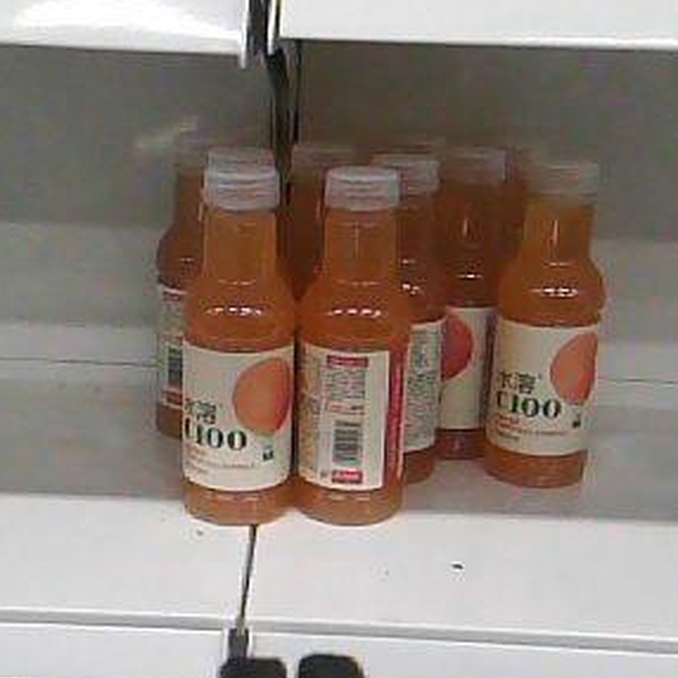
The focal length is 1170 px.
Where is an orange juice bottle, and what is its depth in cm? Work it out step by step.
Position in the image: (354, 314)
Endpoints: (351, 523), (356, 167)
Size in the image = sqrt((356 - 351)^2 + (523 - 167)^2) = 356 px
Real size: about 19.5 cm
Depth = focal length * real size / size in the image = 1170 * 19.5 / 356 = 64.1 cm
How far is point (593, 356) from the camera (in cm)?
70.4
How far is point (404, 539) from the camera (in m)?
0.654
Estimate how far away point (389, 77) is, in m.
0.805
